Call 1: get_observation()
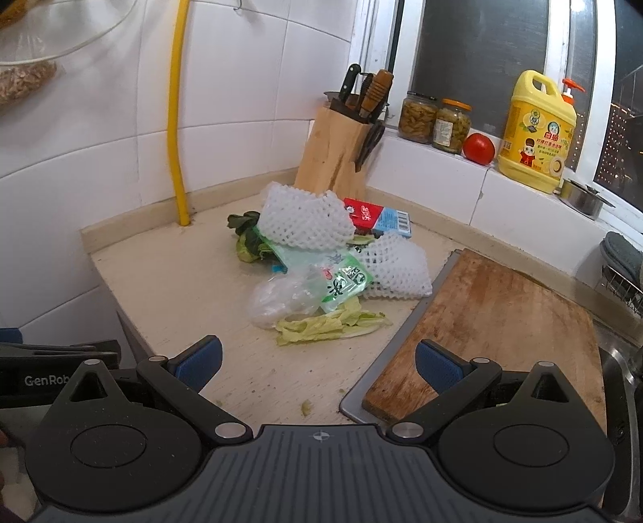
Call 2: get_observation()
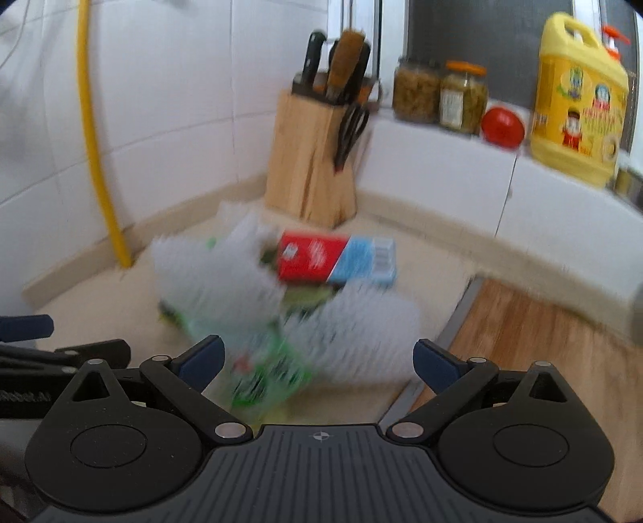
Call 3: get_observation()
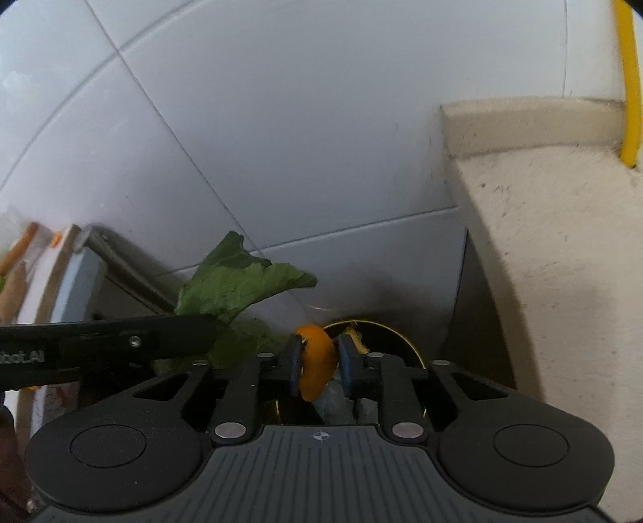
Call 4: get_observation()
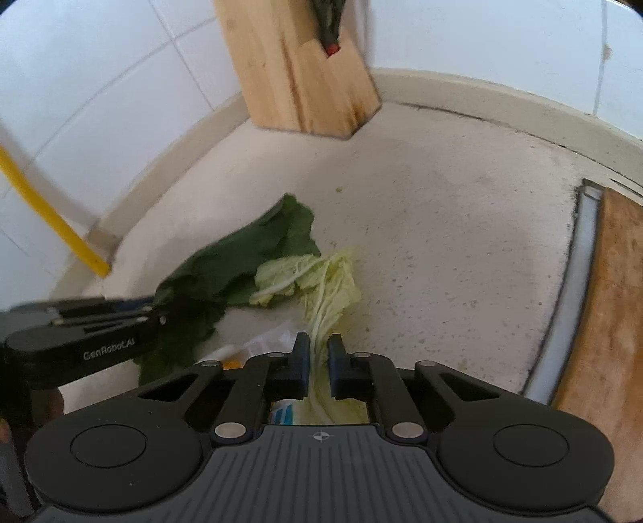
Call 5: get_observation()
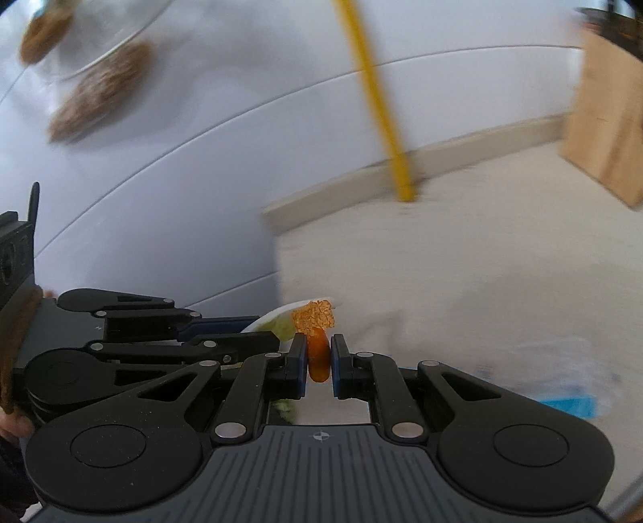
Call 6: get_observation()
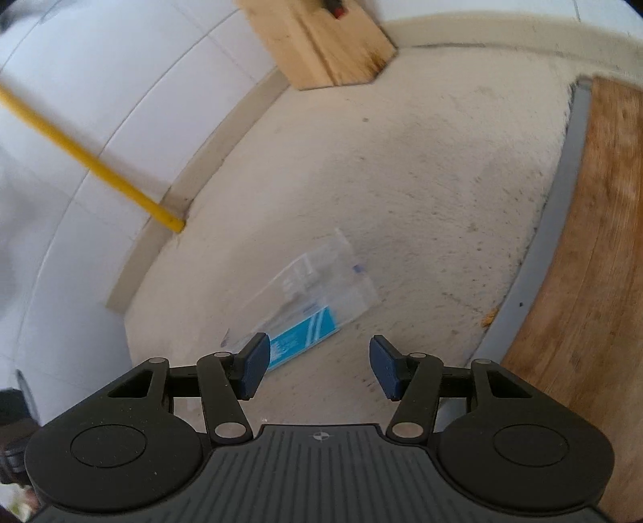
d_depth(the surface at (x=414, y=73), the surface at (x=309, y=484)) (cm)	25
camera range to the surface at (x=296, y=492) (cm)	4
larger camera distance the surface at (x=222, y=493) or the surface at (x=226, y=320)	surface at (x=226, y=320)
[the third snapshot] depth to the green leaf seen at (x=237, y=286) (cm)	16
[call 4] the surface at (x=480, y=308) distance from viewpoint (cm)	16
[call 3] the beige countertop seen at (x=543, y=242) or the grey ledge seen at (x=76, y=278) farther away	grey ledge
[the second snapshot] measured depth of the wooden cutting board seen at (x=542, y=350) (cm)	24
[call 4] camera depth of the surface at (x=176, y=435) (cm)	5
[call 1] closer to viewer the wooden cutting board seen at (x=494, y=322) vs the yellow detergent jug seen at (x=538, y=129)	wooden cutting board
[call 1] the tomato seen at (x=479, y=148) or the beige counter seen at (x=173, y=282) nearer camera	beige counter
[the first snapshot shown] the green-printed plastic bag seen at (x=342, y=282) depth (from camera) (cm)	34
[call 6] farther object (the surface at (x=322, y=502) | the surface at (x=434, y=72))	surface at (x=434, y=72)
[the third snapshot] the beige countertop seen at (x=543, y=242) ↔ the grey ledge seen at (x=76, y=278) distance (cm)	39
